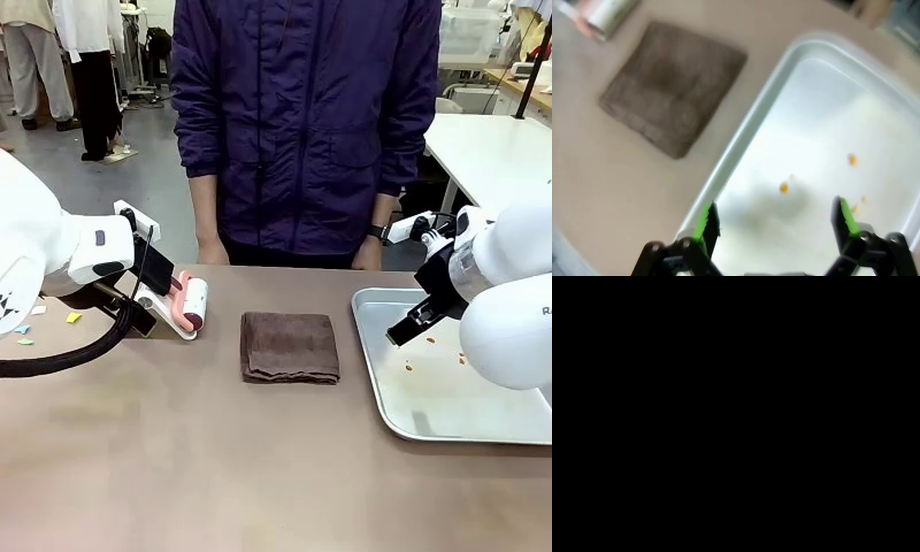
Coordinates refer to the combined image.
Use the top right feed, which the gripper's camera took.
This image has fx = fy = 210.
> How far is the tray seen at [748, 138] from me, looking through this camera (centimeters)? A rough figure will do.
24 centimeters
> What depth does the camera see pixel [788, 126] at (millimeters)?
242 millimeters
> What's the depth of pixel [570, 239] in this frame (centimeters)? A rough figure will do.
26 centimeters
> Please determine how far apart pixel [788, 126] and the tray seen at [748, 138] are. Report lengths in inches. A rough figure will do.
2 inches
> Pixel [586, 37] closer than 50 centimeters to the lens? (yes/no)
Yes
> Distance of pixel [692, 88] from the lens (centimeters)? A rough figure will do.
25 centimeters
